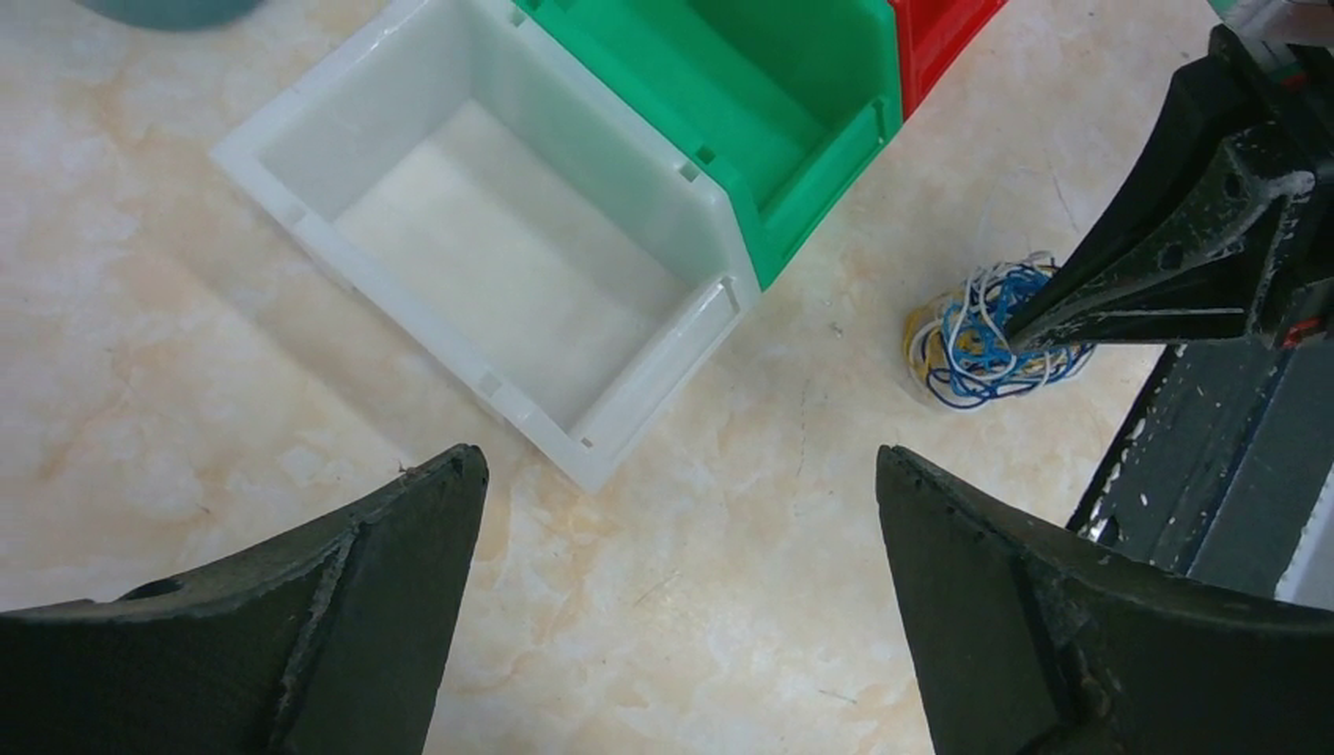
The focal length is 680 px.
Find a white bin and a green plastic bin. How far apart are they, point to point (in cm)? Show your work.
White bin: at (469, 181), depth ≈ 32.3 cm
Green plastic bin: at (762, 79), depth ≈ 36.2 cm
Offset in the image plane ≈ 15.9 cm
Depth offset = 36.2 − 32.3 = 3.9 cm
Straight-line distance = √(offset in the image plane² + depth offset²) = √(15.9² + 3.9²) = 16.4 cm
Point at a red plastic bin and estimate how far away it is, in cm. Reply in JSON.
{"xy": [938, 43], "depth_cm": 34.0}
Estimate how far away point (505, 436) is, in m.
0.31
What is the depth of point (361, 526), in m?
0.10
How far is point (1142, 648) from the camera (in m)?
0.06
